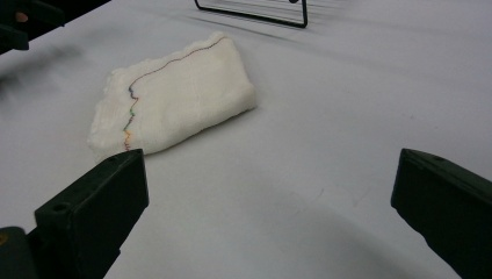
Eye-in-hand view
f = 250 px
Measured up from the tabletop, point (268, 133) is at 0 in.
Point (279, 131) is 0 in above the tabletop.
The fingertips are 2 in off the tabletop.
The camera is 5 in above the tabletop.
